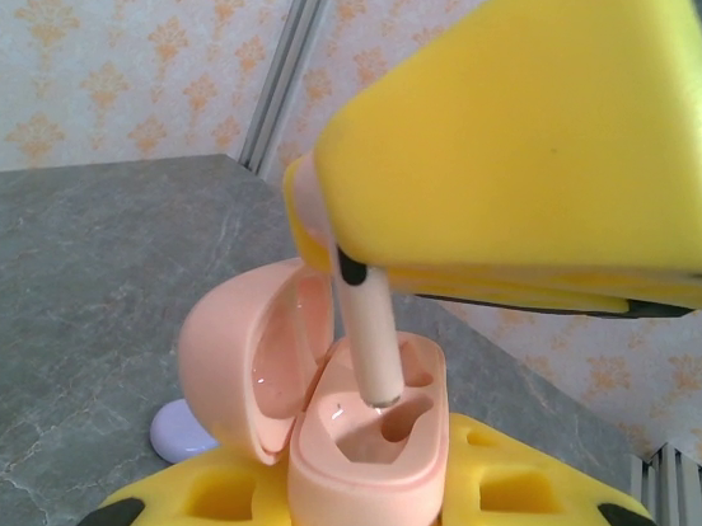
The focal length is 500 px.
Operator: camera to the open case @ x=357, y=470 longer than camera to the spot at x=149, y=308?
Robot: No.
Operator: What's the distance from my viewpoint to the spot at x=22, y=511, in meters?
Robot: 0.279 meters.
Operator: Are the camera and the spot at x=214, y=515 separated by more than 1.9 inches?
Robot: Yes.
